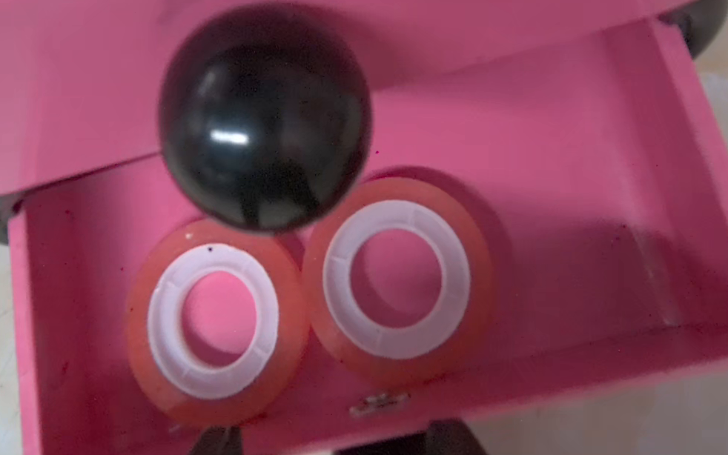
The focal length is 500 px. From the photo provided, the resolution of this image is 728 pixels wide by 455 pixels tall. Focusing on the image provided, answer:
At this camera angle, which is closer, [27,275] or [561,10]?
[561,10]

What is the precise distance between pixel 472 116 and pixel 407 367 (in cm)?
6.1

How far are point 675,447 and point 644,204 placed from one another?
6.5cm

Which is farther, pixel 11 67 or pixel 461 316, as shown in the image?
pixel 461 316

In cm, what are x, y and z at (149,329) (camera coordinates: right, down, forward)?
(-5.6, 2.4, 12.7)

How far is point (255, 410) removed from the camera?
124 millimetres

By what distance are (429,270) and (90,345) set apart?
9.5 centimetres

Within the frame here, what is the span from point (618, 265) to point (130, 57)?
0.115 metres

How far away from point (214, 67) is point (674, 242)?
0.364 feet

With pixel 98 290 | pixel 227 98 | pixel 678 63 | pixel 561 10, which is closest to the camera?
pixel 227 98

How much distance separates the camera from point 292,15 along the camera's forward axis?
0.063 metres

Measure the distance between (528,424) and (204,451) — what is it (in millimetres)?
98

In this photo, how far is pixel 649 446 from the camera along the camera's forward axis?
147 mm

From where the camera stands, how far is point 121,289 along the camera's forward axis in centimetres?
13.7

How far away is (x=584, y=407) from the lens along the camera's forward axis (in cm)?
15.1

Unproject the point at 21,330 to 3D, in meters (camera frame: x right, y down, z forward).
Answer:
(-0.085, 0.023, 0.119)

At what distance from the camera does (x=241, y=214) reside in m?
0.066

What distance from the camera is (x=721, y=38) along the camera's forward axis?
0.168m

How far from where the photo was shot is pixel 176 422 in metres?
0.128

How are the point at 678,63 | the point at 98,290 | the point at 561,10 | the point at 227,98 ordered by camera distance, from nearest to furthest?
1. the point at 227,98
2. the point at 561,10
3. the point at 678,63
4. the point at 98,290

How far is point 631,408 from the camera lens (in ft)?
0.489

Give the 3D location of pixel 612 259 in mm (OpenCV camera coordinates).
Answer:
(59, 7, 126)

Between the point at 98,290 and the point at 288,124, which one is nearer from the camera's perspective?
the point at 288,124
